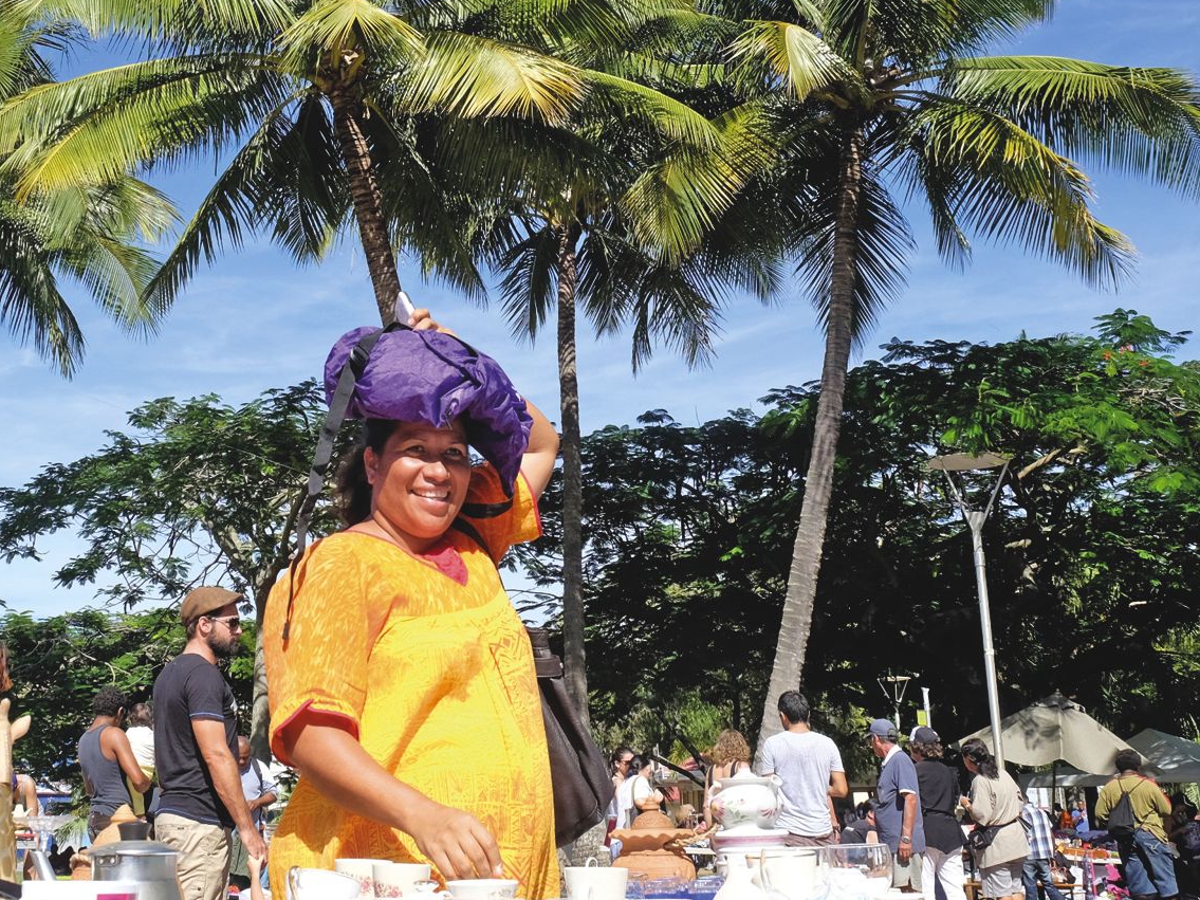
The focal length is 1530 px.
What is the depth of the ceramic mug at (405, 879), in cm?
177.2
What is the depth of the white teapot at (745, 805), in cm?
262.9
